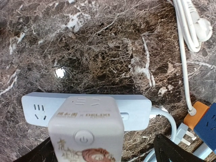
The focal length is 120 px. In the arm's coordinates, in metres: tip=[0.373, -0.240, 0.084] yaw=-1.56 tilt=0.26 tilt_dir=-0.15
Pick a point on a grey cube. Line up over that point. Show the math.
Grey cube: at (86, 130)
Spot straight below the gripper: (108, 142)
Error right in the image ~ -0.016 m
Error up in the image ~ 0.025 m
Image right, in the arm's axes = (cos(yaw), sin(yaw)) = (cos(-1.56), sin(-1.56)) = (0.011, -1.000)
Image up, in the arm's axes = (-sin(yaw), cos(yaw)) = (1.000, 0.011)
Move = error right * image right + error up * image up = -0.016 * (0.011, -1.000) + 0.025 * (1.000, 0.011) = (0.025, 0.016) m
New position = tip + move = (0.373, -0.240) + (0.025, 0.016) = (0.398, -0.224) m
Distance to move = sqrt(0.025**2 + 0.016**2) = 0.030 m
Lined up before moving (within 0.02 m)? 0.030 >= 0.02, so no
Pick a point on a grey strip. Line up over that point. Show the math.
Grey strip: at (37, 111)
Spot straight below the gripper: (108, 142)
Error right in the image ~ -0.091 m
Error up in the image ~ 0.010 m
Image right, in the arm's axes = (cos(yaw), sin(yaw)) = (cos(-1.56), sin(-1.56)) = (0.011, -1.000)
Image up, in the arm's axes = (-sin(yaw), cos(yaw)) = (1.000, 0.011)
Move = error right * image right + error up * image up = -0.091 * (0.011, -1.000) + 0.010 * (1.000, 0.011) = (0.009, 0.091) m
New position = tip + move = (0.373, -0.240) + (0.009, 0.091) = (0.382, -0.149) m
Distance to move = sqrt(0.009**2 + 0.091**2) = 0.091 m
Lined up before moving (within 0.02 m)? 0.091 >= 0.02, so no
